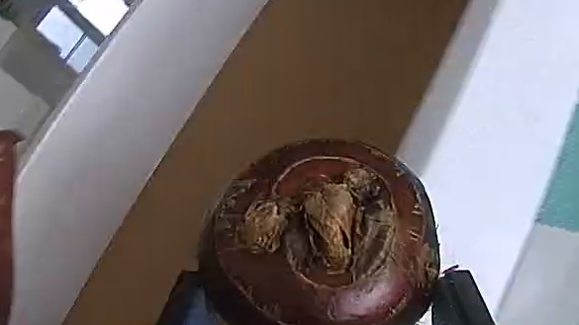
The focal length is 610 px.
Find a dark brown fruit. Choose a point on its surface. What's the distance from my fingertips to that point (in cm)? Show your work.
Where the fingertips would meet: at (326, 298), depth ≈ 12.9 cm
Dark brown fruit: at (320, 247), depth ≈ 10.6 cm
Forward = object depth - fingertip depth = 10.6 - 12.9 = -2.3 cm
Right of the fingertips ≈ -0.1 cm
Down from the fingertips ≈ -1.6 cm
Total distance = √(forward² + right² + down²) = √((-2.3)² + (-0.1)² + (-1.6)²) = 2.8 cm
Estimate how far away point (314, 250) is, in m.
0.11
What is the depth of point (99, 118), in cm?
42.6
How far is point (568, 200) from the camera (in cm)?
27.0
